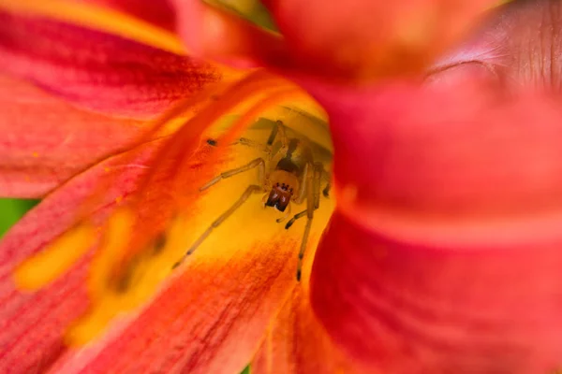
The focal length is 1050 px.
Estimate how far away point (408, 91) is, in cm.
7.2
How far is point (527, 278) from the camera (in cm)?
7.5
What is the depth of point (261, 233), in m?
0.108
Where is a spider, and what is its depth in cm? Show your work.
Position in the image: (276, 182)
Endpoints: (173, 266), (312, 154)
Apparent size = √((312 - 173)² + (266 - 154)²) = 179 px
True size ≈ 1.8 cm
Distance from the camera = focal length × true size / apparent size = 1050 × 1.8 / 179 = 10.6 cm
